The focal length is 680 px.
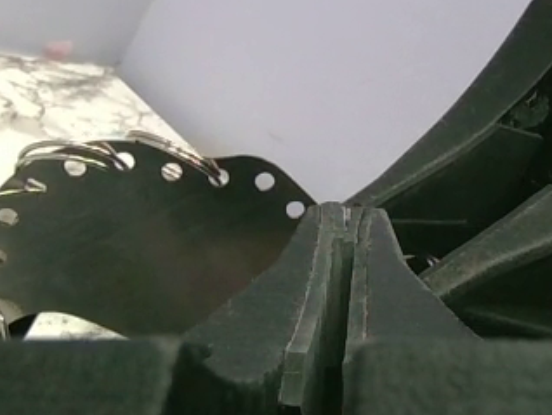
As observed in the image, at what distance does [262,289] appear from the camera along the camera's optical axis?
9.9 centimetres

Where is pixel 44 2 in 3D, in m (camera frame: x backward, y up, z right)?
(-0.799, 0.234, -0.261)

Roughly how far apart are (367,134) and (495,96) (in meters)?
0.611

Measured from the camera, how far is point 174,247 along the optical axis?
0.164m

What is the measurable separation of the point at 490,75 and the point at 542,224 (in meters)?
0.054

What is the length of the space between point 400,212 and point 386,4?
639 mm

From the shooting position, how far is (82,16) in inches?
33.69

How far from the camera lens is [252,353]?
2.96 inches

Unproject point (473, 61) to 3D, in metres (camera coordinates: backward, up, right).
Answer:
(-0.716, 0.159, 0.216)

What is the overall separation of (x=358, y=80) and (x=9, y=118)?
0.367 metres

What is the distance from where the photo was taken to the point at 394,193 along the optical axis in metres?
0.171

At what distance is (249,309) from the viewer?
0.299ft

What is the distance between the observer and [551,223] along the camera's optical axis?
15.1 centimetres

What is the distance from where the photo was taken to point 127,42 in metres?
0.943

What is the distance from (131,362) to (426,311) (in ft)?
0.190

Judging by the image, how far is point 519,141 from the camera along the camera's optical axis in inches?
7.13

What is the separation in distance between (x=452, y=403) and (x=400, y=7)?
0.769m

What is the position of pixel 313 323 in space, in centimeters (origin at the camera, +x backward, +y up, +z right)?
(-8.4, -1.4, 0.5)
